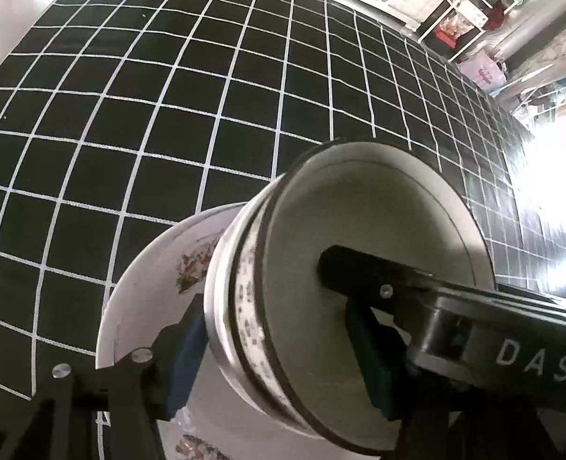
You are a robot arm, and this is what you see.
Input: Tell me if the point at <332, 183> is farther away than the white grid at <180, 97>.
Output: no
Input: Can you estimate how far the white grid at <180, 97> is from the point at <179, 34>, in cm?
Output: 7.5cm
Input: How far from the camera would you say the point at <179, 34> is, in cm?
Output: 18.9cm
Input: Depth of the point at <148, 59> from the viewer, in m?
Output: 0.172m
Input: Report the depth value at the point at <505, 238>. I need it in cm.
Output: 28.8cm
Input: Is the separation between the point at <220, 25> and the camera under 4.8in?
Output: no
